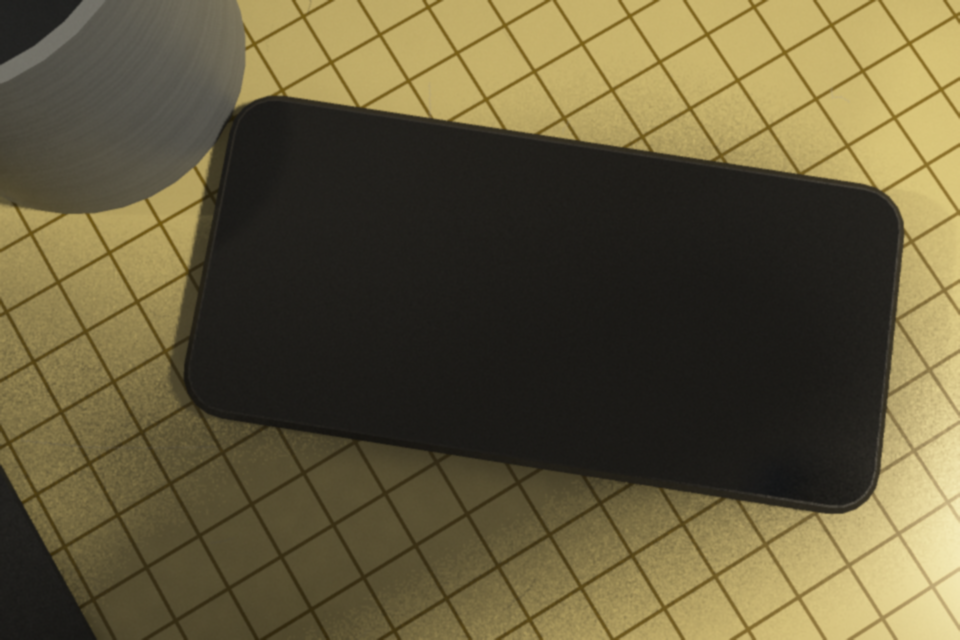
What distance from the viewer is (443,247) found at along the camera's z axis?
23.7 centimetres

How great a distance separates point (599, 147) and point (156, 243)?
0.350 ft

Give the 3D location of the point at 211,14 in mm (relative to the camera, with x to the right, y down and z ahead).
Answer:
(-57, -65, 220)

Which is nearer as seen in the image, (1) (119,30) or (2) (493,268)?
(1) (119,30)

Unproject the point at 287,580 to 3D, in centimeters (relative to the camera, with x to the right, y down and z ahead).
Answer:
(-4.4, 5.9, 23.5)

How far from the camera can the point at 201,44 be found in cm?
21.7

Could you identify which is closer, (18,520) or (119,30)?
(119,30)

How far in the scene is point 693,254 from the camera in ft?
0.78

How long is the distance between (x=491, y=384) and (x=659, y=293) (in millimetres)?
44

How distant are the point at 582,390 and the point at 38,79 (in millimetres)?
127

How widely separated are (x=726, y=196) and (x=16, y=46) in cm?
17.2

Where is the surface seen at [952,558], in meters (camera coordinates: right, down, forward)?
(0.108, 0.054, 0.236)

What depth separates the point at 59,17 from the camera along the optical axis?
9.79 inches

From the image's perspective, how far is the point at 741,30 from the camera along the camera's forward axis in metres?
0.25

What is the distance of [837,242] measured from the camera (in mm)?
238

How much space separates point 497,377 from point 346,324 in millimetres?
36

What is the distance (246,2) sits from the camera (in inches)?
9.99

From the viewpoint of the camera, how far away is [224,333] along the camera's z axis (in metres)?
0.23

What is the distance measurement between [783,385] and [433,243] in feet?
0.28

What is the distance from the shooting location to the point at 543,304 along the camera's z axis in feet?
0.77
